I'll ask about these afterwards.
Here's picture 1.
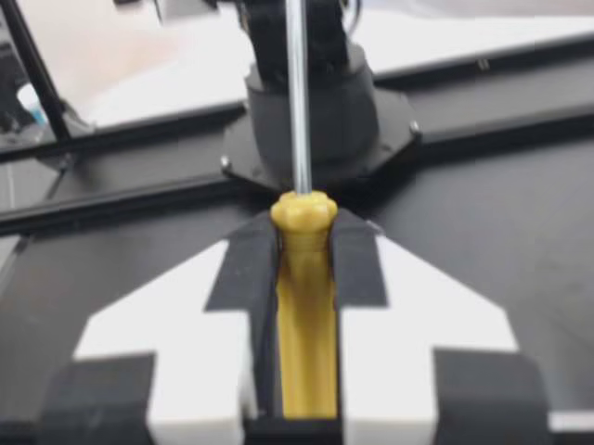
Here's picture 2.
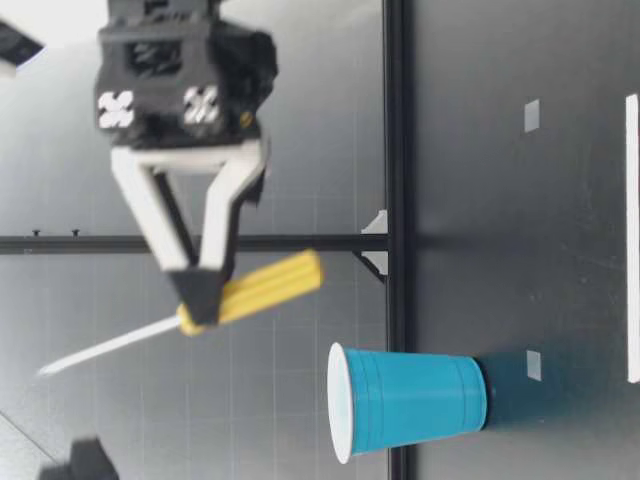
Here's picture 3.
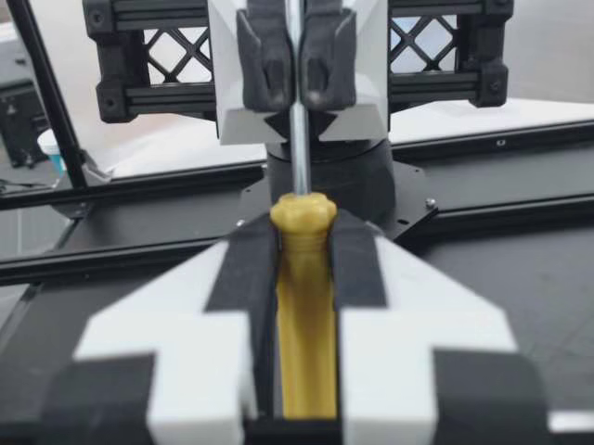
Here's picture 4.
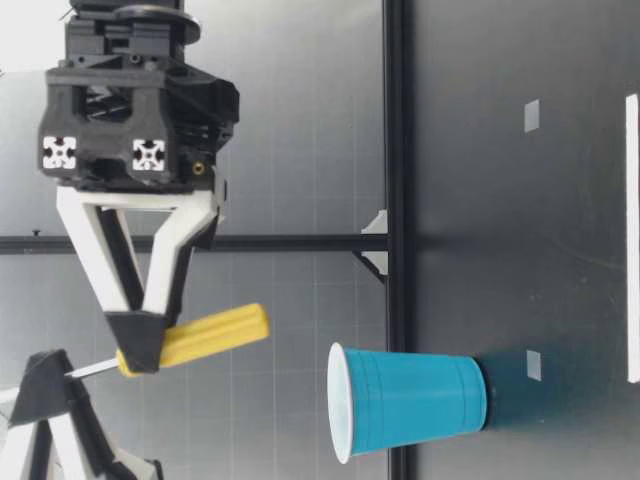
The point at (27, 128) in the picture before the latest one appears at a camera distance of 305.8 cm.
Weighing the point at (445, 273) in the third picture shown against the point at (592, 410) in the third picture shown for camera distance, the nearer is the point at (592, 410) in the third picture shown.
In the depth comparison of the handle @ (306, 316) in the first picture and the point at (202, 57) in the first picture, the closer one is the handle @ (306, 316) in the first picture.
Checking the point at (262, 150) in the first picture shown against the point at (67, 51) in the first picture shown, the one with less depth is the point at (262, 150) in the first picture shown.
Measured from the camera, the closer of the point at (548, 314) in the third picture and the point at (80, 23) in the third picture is the point at (548, 314) in the third picture.
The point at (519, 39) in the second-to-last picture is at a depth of 73.0 cm.
